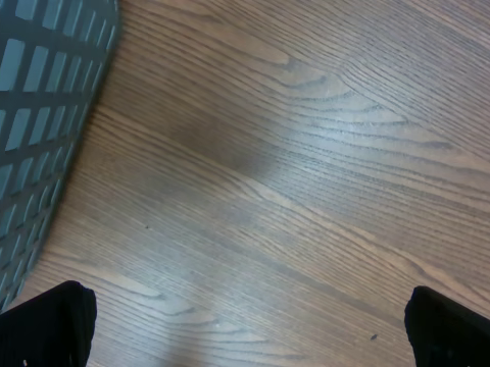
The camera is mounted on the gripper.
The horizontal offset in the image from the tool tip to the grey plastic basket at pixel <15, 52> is 11.3 centimetres left.
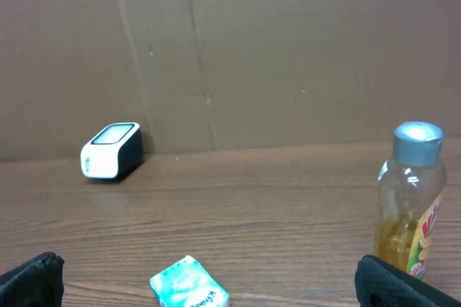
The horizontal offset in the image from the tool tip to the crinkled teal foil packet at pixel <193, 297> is 2.2 centimetres left.
